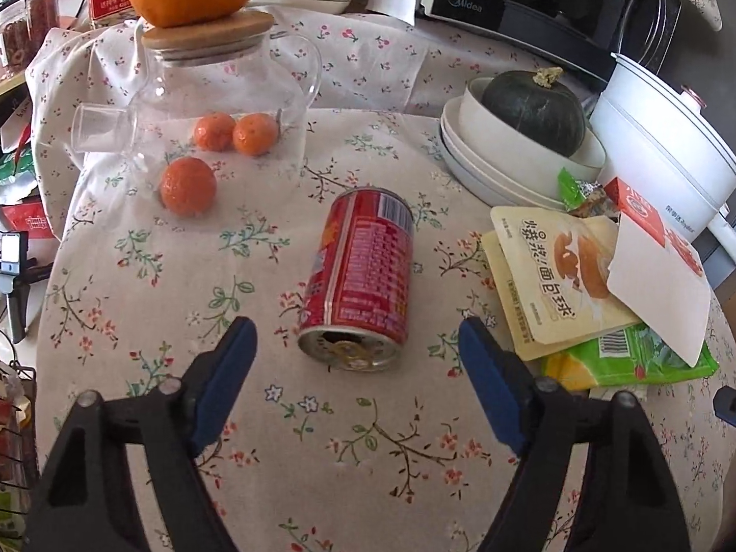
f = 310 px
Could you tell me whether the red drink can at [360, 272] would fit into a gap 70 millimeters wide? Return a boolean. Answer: True
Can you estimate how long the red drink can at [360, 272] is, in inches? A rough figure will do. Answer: 4 inches.
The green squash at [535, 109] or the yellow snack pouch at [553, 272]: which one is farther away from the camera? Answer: The green squash.
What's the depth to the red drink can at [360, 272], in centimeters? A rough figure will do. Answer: 14 centimeters.
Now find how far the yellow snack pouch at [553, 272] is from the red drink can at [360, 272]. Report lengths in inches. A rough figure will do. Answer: 5 inches.
